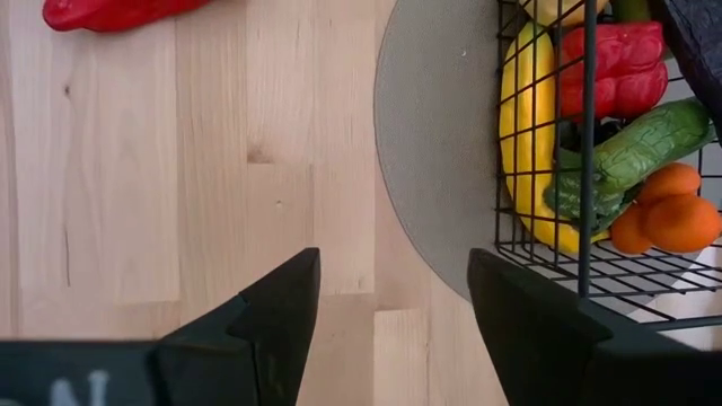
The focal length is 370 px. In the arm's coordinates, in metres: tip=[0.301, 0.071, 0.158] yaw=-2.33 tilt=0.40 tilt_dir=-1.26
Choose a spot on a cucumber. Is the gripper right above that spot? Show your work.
Cucumber: at (632, 148)
Spot straight below the gripper: (327, 227)
Offset right in the picture ≈ 0.169 m
Offset up in the picture ≈ 0.051 m
Picture right, in the arm's axes = (cos(yaw), sin(yaw)) = (cos(-2.33), sin(-2.33)) = (-0.688, -0.725)
Picture up, in the arm's axes = (-sin(yaw), cos(yaw)) = (0.725, -0.688)
Move = offset right * picture right + offset up * picture up = 0.169 * (-0.688, -0.725) + 0.051 * (0.725, -0.688) = (-0.079, -0.158) m
Goal = tip + move = (0.301, 0.071) + (-0.079, -0.158) = (0.222, -0.087) m
Distance to move = sqrt((-0.079)^2 + (-0.158)^2) = 0.177 m
Lined up (within 0.02 m)? 0.177 >= 0.02, so no
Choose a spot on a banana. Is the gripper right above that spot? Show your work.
Banana: at (518, 103)
Spot straight below the gripper: (327, 227)
Offset right in the picture ≈ 0.139 m
Offset up in the picture ≈ 0.093 m
Picture right, in the arm's axes = (cos(yaw), sin(yaw)) = (cos(-2.33), sin(-2.33)) = (-0.688, -0.725)
Picture up, in the arm's axes = (-sin(yaw), cos(yaw)) = (0.725, -0.688)
Move = offset right * picture right + offset up * picture up = 0.139 * (-0.688, -0.725) + 0.093 * (0.725, -0.688) = (-0.028, -0.165) m
Goal = tip + move = (0.301, 0.071) + (-0.028, -0.165) = (0.273, -0.094) m
Distance to move = sqrt((-0.028)^2 + (-0.165)^2) = 0.167 m
Lined up (within 0.02 m)? 0.167 >= 0.02, so no
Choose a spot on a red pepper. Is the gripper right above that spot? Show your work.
Red pepper: at (615, 68)
Spot straight below the gripper: (327, 227)
Offset right in the picture ≈ 0.175 m
Offset up in the picture ≈ 0.106 m
Picture right, in the arm's axes = (cos(yaw), sin(yaw)) = (cos(-2.33), sin(-2.33)) = (-0.688, -0.725)
Picture up, in the arm's axes = (-sin(yaw), cos(yaw)) = (0.725, -0.688)
Move = offset right * picture right + offset up * picture up = 0.175 * (-0.688, -0.725) + 0.106 * (0.725, -0.688) = (-0.044, -0.200) m
Goal = tip + move = (0.301, 0.071) + (-0.044, -0.200) = (0.257, -0.129) m
Distance to move = sqrt((-0.044)^2 + (-0.200)^2) = 0.205 m
Lined up (within 0.02 m)? 0.205 >= 0.02, so no
